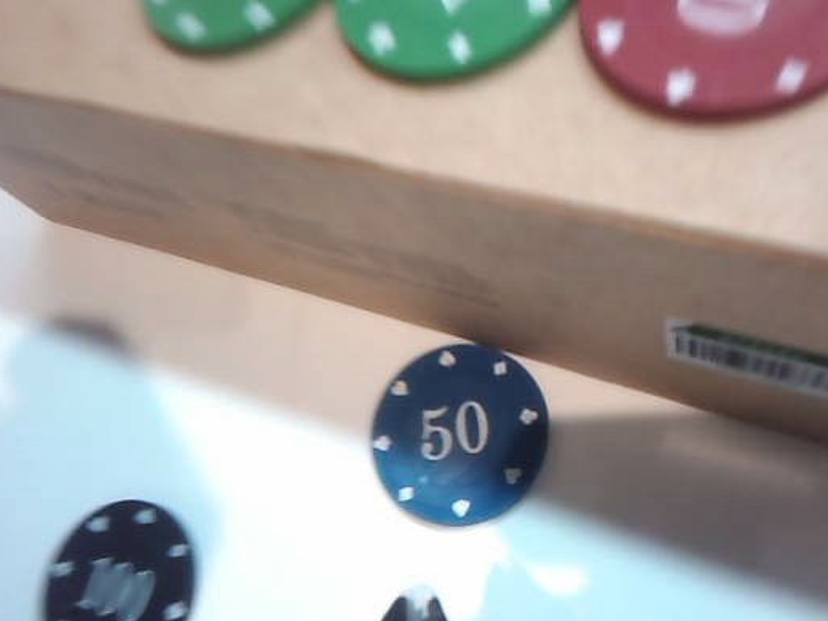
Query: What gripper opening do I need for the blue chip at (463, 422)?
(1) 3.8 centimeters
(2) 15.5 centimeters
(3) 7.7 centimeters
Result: 1
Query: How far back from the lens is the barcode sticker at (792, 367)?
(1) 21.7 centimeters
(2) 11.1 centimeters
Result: 2
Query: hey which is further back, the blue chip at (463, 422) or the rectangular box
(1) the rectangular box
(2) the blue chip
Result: 2
